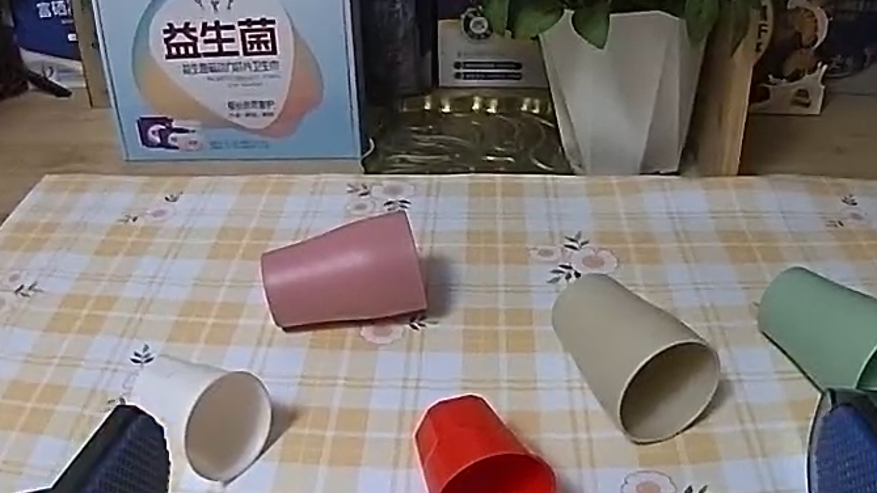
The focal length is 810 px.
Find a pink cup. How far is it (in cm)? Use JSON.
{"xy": [344, 272], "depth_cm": 52.7}
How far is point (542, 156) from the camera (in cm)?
84.0
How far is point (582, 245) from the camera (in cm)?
65.1
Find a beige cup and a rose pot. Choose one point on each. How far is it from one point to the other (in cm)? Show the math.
Beige cup: at (632, 359), depth ≈ 43.4 cm
Rose pot: at (616, 78), depth ≈ 71.4 cm
Difference across the image ≈ 19.2 cm
Depth difference = 71.4 - 43.4 = 28.0 cm
Straight-line distance = √(difference across the image² + depth difference²) = √(19.2² + 28.0²) = 34.0 cm
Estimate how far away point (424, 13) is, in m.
0.93
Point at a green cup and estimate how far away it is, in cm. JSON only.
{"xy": [840, 328], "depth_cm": 46.1}
